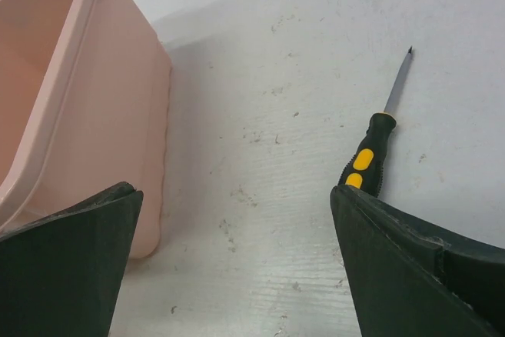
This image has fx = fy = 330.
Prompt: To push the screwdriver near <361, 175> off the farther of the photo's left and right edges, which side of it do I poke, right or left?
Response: right

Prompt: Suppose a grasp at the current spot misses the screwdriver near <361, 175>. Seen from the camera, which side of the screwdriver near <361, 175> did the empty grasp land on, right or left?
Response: left

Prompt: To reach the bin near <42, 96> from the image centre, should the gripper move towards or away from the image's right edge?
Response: away from

